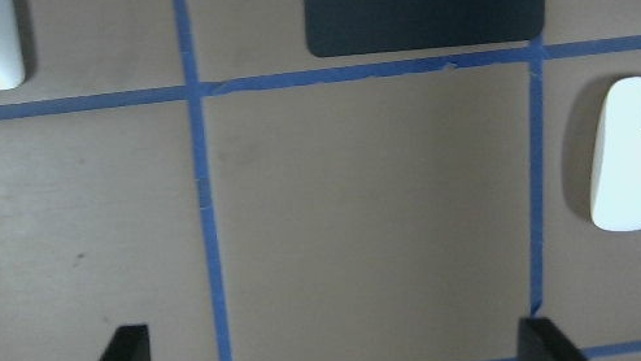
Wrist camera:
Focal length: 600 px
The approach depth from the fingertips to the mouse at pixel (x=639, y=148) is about 10.2 in.
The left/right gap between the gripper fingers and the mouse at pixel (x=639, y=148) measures 9.1 in right.
